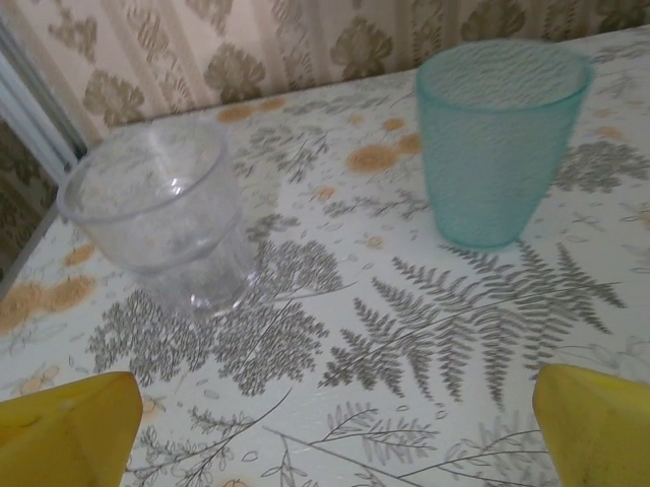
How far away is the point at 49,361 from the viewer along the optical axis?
0.762 ft

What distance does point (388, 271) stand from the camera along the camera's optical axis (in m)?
0.24

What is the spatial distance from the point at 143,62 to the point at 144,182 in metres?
0.27

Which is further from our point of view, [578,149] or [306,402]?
[578,149]

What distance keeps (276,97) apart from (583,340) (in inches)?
14.51

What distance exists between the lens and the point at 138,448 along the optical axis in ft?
0.61

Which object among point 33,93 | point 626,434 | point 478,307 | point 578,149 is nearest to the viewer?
point 626,434

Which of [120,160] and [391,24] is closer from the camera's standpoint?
[120,160]

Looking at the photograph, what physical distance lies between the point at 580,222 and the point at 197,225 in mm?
223

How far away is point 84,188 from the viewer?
7.95 inches

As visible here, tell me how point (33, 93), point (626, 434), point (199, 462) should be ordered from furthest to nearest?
point (33, 93) → point (199, 462) → point (626, 434)

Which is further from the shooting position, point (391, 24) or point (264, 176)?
point (391, 24)

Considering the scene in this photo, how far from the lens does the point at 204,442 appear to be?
0.604 ft

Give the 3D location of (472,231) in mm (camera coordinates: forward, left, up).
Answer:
(221, -81, 7)

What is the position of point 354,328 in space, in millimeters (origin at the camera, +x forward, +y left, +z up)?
(215, -14, -46)

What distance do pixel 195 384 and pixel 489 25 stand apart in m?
0.45

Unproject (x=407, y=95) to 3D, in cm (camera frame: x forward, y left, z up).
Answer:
(38.9, -7.8, 14.6)

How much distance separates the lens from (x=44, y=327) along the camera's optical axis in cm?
25.3

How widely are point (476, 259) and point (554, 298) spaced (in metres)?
0.05

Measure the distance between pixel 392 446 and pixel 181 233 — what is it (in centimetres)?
13.5

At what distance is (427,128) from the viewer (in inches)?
7.53

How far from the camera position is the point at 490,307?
0.687 ft

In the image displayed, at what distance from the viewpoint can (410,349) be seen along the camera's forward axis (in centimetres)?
20.0
